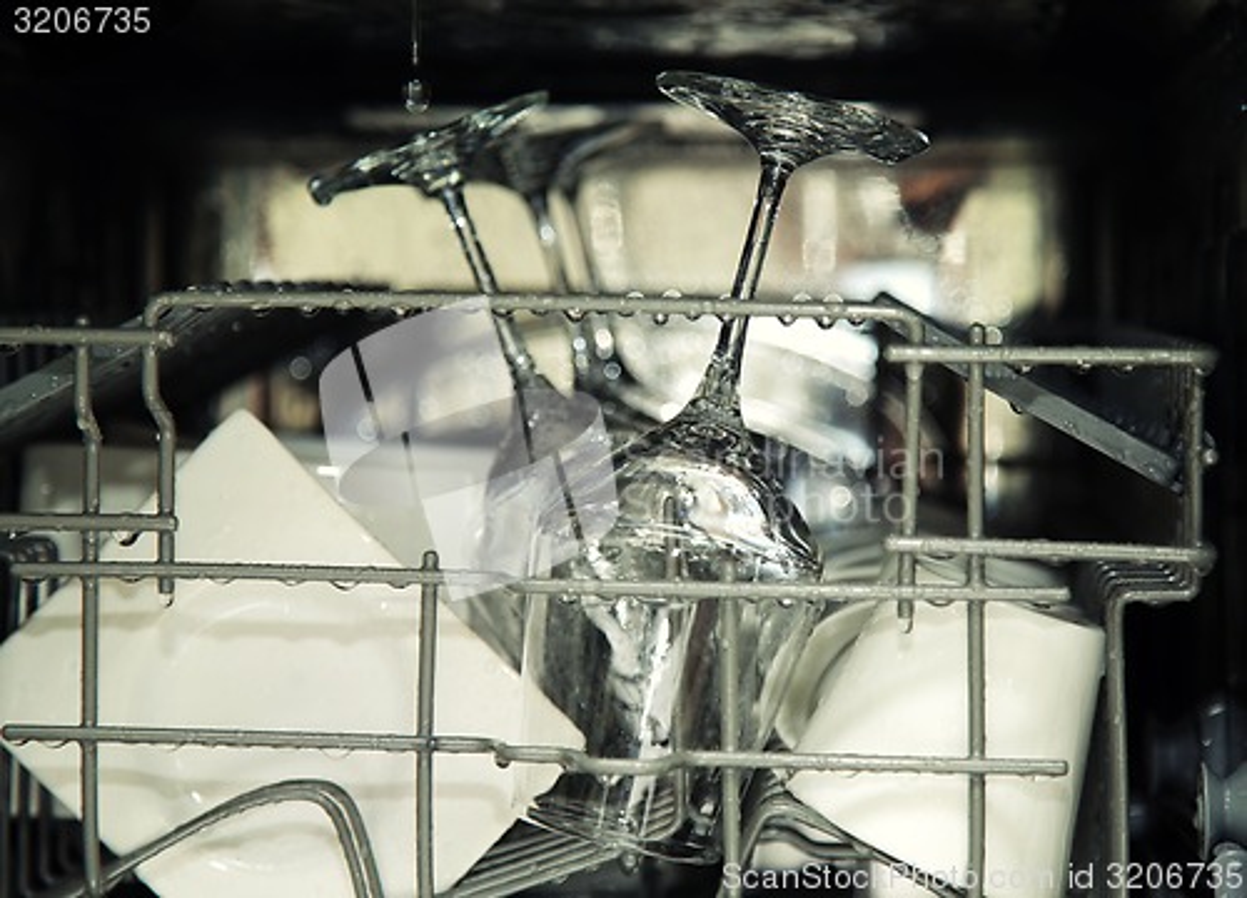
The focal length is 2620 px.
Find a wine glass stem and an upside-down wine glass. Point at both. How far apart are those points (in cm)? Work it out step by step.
Wine glass stem: pixel (744, 290), depth ≈ 67.4 cm
Upside-down wine glass: pixel (689, 537), depth ≈ 65.1 cm
Difference across the image ≈ 6.4 cm
Depth difference = 67.4 − 65.1 = 2.3 cm
Distance = √(difference across the image² + depth difference²) = √(6.4² + 2.3²) = 6.8 cm
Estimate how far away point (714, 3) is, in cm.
78.5
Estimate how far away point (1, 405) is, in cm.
65.6
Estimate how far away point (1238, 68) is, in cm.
72.6
